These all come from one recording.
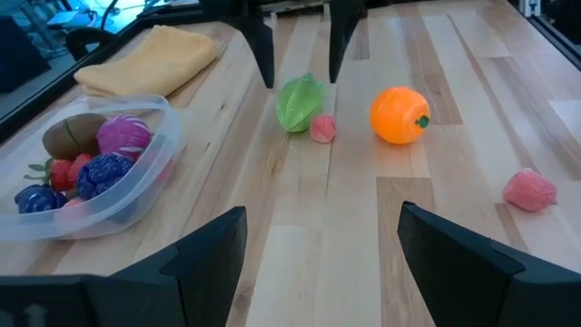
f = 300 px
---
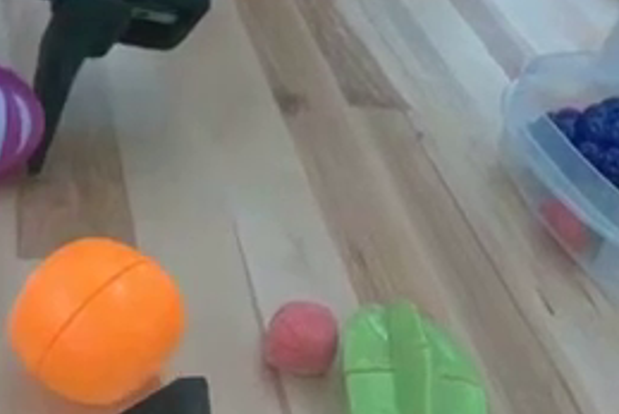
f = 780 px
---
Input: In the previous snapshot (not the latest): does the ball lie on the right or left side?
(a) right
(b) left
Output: b
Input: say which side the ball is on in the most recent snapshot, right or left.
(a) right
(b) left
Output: b
